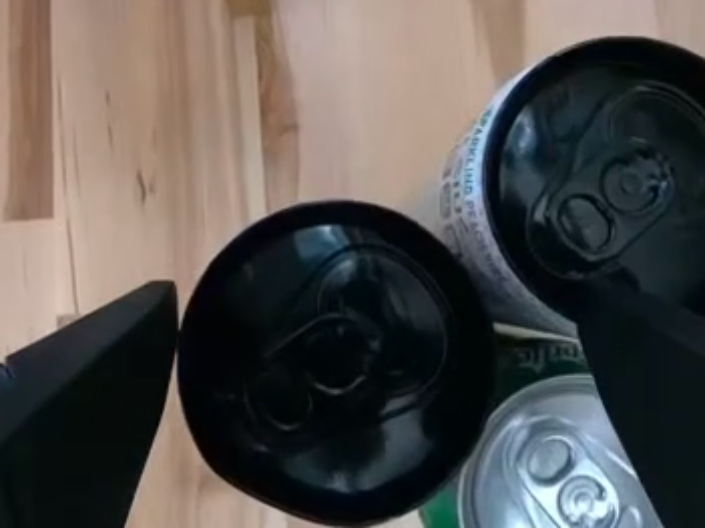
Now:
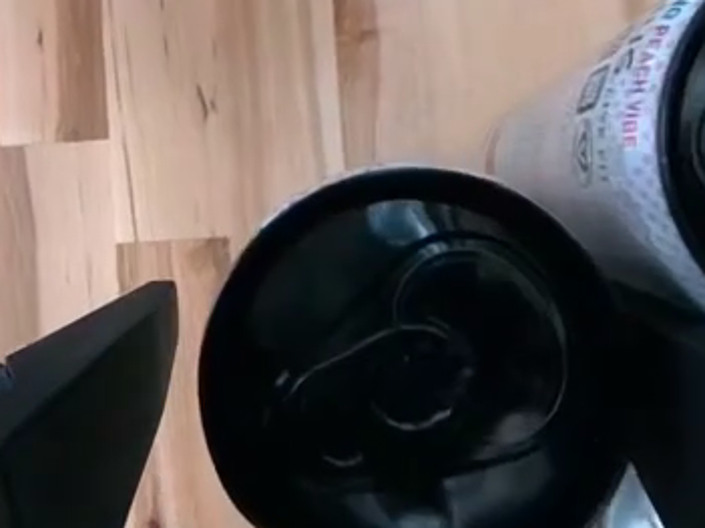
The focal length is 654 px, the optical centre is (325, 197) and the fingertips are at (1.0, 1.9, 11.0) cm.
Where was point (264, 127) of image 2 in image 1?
[197, 206]
